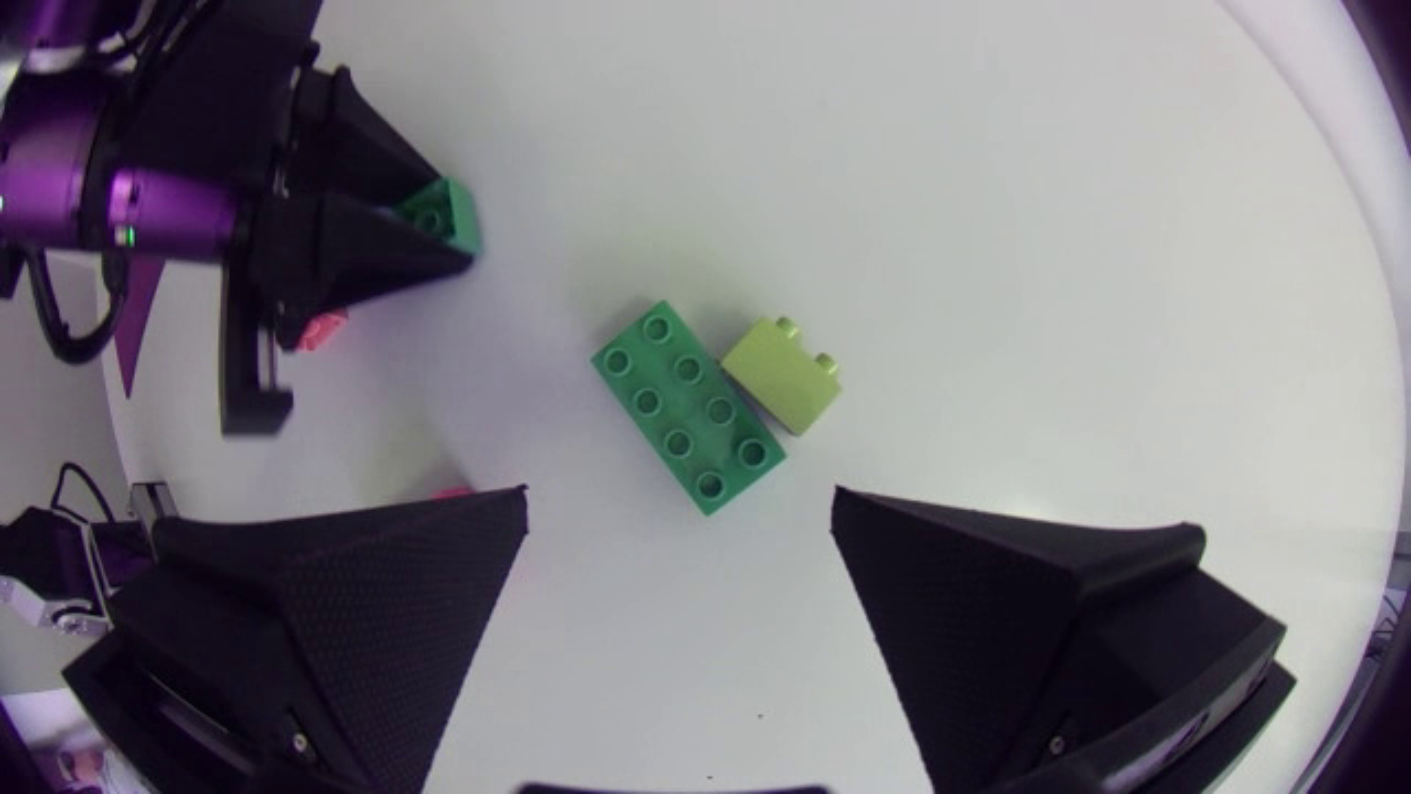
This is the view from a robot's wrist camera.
Confirm or deny: the small lime brick at (785,369) is wider than 0.9cm. Write 1 for yes and 0 for no.
Answer: 1
What's the span of the small lime brick at (785,369) along its longest direction?
Answer: 3.0cm.
Of the small green brick at (442,210) and the small lime brick at (785,369), which sits deeper in the scene?
Answer: The small green brick.
What's the z-distance of the large dark green brick at (686,411) from the camera?
Answer: 15.3cm.
